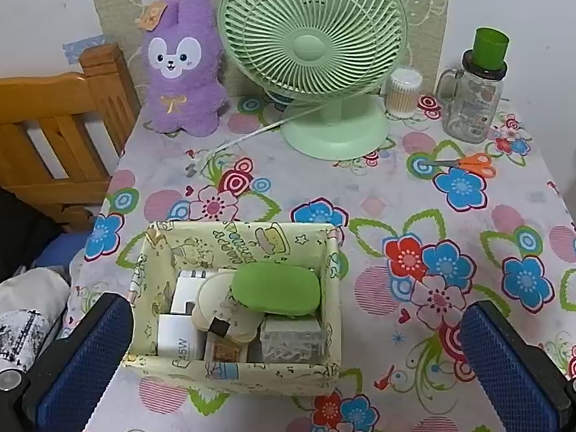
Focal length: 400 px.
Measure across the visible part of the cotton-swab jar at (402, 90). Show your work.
Real size ≈ 8.9 cm
Edge pixels: (397, 118), (408, 67)
Apparent size = √((408 − 397)² + (118 − 67)²) = 52 px
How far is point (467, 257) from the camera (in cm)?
46.9
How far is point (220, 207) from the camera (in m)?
0.542
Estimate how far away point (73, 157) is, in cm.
77.5
